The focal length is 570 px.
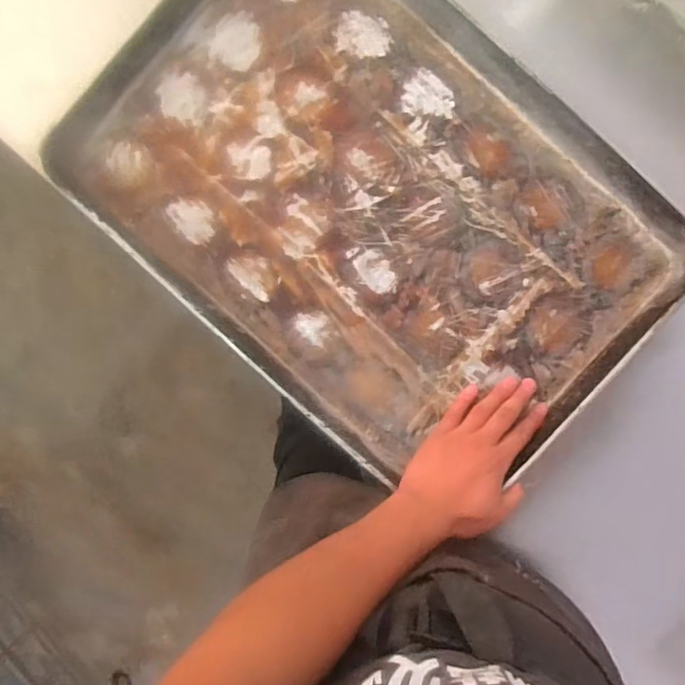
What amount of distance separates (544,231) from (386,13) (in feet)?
0.957

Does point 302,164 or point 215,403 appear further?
point 215,403

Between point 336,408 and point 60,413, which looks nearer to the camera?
point 336,408

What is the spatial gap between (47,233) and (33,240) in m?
0.048

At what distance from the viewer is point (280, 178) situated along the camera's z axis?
0.632m

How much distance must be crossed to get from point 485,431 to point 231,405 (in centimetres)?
99.9

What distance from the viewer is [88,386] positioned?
147.8 centimetres

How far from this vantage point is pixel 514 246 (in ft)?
2.057

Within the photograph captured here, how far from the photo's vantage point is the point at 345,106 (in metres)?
0.632

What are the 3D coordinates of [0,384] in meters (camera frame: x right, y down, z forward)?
(-0.902, 0.111, 1.504)

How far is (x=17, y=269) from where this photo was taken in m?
1.447

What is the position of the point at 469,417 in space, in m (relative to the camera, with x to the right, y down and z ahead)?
(0.136, 0.080, 0.610)

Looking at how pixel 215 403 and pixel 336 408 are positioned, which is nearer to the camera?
pixel 336 408

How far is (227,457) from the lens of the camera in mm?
1501

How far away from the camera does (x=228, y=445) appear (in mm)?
1495

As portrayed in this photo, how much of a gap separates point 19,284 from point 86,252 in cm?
19.7

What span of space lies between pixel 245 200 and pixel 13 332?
1.113 m

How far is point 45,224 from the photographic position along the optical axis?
4.666 feet

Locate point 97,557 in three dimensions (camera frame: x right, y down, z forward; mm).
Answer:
(-637, 560, 1472)

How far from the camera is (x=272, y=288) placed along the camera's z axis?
63.8cm

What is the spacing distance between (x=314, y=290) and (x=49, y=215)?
1.059m
